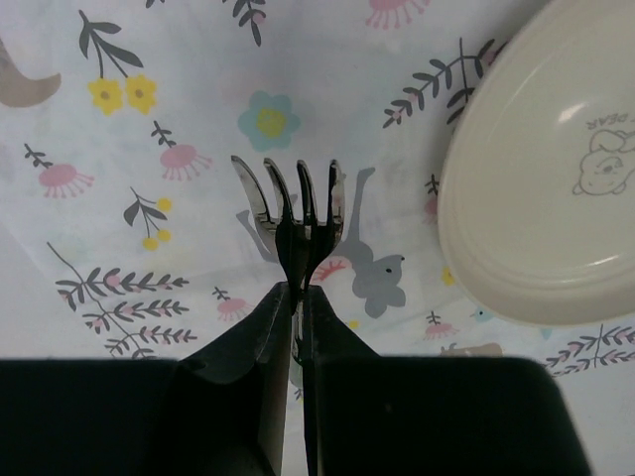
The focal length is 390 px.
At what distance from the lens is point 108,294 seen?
0.218 meters

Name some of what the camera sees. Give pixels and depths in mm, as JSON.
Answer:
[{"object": "printed cloth", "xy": [148, 129], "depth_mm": 168}, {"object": "plate", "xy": [541, 199], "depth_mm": 206}]

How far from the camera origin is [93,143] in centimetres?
17.0

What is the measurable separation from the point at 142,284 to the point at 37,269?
0.178ft

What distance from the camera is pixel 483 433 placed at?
0.098 ft

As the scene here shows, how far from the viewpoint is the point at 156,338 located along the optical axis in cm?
24.2

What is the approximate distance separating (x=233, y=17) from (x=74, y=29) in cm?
6.0

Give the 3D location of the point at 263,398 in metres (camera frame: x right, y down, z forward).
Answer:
(-0.009, 0.027, 0.067)

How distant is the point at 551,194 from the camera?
204 mm

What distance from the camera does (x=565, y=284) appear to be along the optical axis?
24.3 cm

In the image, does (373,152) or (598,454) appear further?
(598,454)

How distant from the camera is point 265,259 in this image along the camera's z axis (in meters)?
0.213

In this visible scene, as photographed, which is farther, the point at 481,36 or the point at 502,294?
the point at 502,294

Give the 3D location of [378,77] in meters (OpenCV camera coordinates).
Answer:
(0.028, -0.071, 0.164)

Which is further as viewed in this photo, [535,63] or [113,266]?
[113,266]

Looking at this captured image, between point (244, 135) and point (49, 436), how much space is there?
15.8cm

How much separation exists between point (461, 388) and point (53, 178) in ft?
0.661

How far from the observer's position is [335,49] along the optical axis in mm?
156
